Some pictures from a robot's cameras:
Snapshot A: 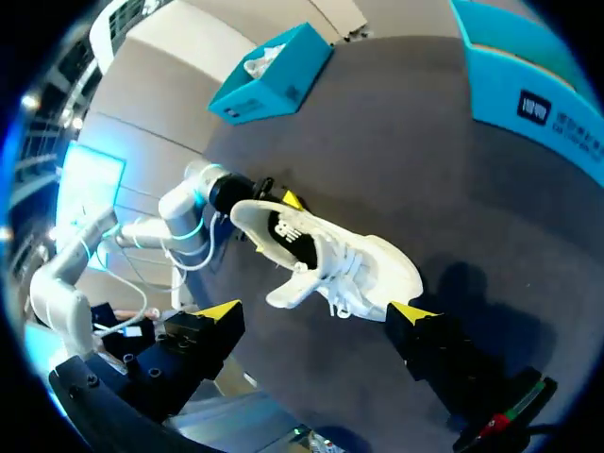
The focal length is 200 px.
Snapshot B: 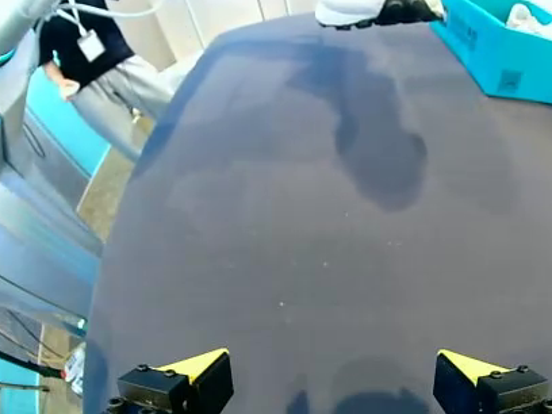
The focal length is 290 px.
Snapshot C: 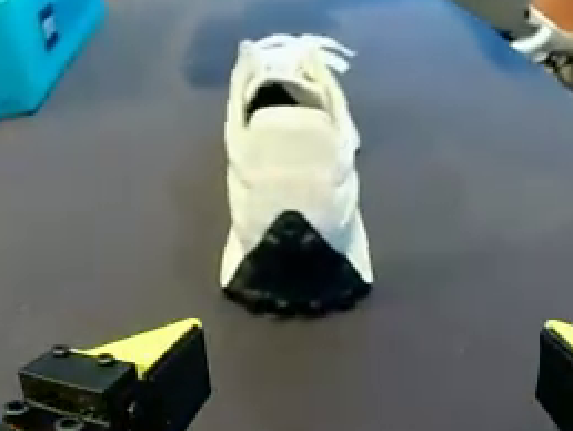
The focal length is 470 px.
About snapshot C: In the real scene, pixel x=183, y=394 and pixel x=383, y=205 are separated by 0.27 m, point to point.
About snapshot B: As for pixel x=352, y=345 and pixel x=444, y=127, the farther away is pixel x=444, y=127.
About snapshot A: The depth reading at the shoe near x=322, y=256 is 0.20 m.
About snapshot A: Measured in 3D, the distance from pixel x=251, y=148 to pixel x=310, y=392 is 0.62 m.
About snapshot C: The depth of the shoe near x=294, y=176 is 0.23 m.
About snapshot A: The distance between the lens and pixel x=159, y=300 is 1.82 m.
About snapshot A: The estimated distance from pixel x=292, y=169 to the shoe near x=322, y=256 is 0.27 m.
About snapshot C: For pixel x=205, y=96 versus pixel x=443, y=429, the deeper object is pixel x=205, y=96.
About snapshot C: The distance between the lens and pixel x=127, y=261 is 0.32 m.
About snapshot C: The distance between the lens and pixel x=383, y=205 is 0.35 m.
